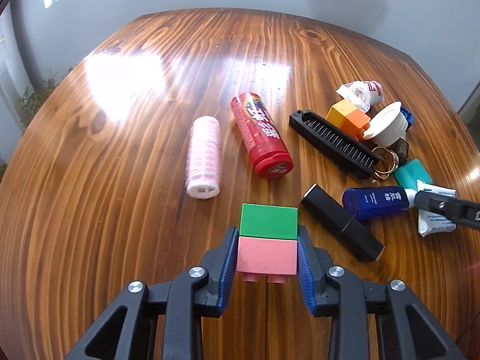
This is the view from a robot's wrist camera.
How wide should I open the fingers to get around the pink roller @ <204, 162>? Tell me briefly.
Answer:
The true width of the pink roller @ <204, 162> is 2.9 centimeters.
In the actual world, the pack @ <433, 224> is how far from the wooden table @ <115, 224>? Use a full sentence.
Answer:
The estimated distance from the wooden table @ <115, 224> to the pack @ <433, 224> is 30.6 centimeters.
Camera distance of the pack @ <433, 224>? Use a full sentence.
Answer:
The distance between the camera and the pack @ <433, 224> comes out to 16.0 centimeters.
